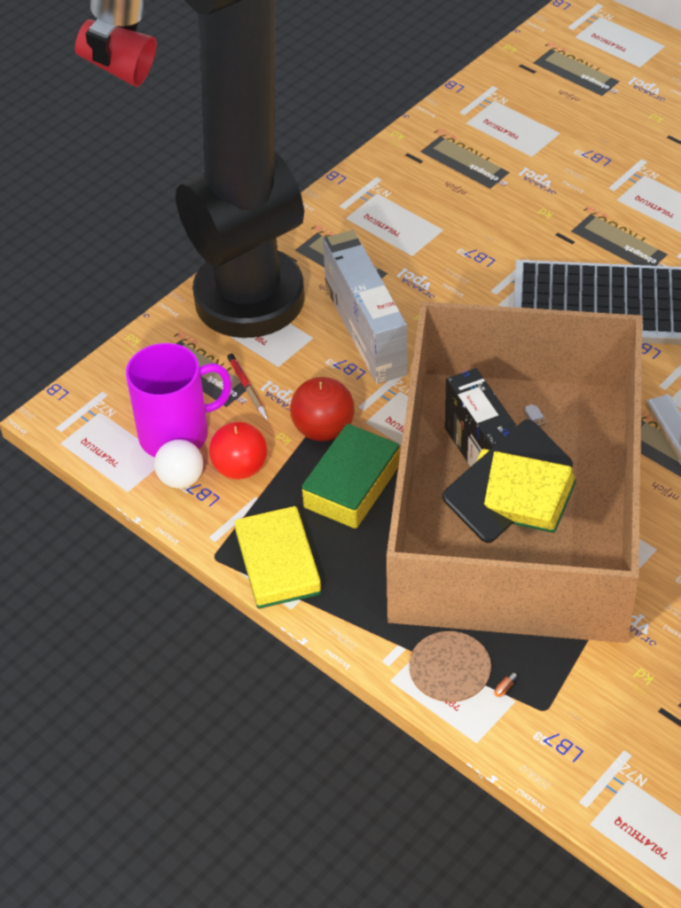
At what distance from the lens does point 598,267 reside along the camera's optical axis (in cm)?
215.3

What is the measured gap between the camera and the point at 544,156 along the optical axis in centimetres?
232.5

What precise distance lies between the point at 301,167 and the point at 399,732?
4.852 feet

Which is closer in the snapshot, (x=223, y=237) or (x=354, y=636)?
(x=354, y=636)

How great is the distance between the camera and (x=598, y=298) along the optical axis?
83.31 inches

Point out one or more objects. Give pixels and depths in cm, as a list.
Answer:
- plug [504,685]: 175.5 cm
- coaster [450,666]: 178.2 cm

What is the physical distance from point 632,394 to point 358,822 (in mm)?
1077

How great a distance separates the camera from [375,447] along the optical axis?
1.938m

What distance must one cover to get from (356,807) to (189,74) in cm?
199.2

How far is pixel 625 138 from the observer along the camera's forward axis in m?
2.343

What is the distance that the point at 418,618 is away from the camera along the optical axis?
181.3 cm

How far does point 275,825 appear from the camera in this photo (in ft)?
8.851

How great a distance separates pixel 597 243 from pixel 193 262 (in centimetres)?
151.0

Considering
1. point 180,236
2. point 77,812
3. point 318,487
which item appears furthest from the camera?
point 180,236

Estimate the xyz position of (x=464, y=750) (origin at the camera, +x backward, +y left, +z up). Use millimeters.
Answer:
(-1721, -128, -306)

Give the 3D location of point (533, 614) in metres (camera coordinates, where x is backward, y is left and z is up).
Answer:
(-1.781, -0.206, -0.172)

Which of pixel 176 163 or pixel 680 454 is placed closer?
pixel 680 454

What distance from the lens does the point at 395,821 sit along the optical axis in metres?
2.695
